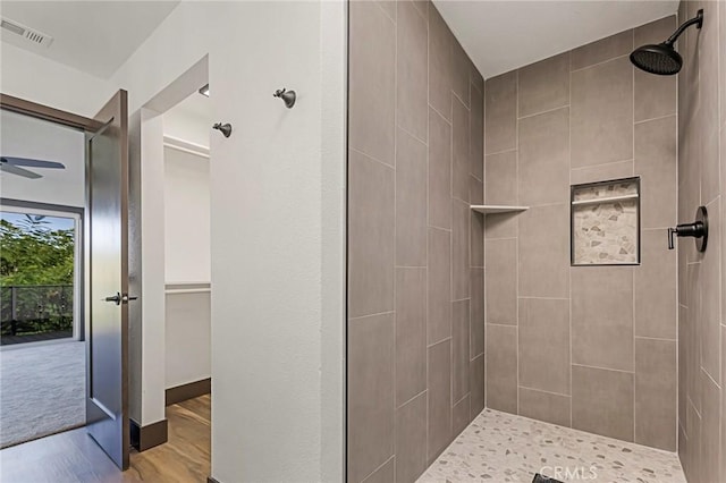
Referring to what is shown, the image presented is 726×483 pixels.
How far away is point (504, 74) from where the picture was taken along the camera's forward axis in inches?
98.7

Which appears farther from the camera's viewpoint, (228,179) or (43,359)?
(43,359)

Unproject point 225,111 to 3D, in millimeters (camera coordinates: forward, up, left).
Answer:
(1643, 565, 600)

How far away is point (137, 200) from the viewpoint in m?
2.37

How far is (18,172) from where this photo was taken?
142 inches

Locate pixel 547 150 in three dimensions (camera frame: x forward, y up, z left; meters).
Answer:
(2.31, 0.56, -1.13)

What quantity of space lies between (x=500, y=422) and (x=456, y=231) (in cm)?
120

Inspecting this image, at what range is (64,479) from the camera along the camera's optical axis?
76.4 inches

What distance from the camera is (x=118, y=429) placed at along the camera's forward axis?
2.05 meters

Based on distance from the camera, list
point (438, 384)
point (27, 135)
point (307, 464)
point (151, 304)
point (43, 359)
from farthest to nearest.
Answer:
point (43, 359) > point (27, 135) > point (151, 304) > point (438, 384) > point (307, 464)

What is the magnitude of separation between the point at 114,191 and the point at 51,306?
5292 millimetres

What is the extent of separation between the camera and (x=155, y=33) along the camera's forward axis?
2.18 m

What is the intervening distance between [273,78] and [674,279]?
212cm

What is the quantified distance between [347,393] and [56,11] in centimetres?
248

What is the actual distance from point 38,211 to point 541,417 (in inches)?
268

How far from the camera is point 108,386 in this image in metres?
2.23

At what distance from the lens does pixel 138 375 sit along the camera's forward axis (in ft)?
7.59

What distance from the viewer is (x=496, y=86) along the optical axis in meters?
2.54

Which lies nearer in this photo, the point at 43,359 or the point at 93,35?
the point at 93,35

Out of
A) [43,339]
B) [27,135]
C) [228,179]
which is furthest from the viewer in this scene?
[43,339]

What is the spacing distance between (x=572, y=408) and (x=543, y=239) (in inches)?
38.9

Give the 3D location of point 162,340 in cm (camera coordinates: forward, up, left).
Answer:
(240, -63, 127)

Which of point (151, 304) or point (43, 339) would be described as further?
point (43, 339)
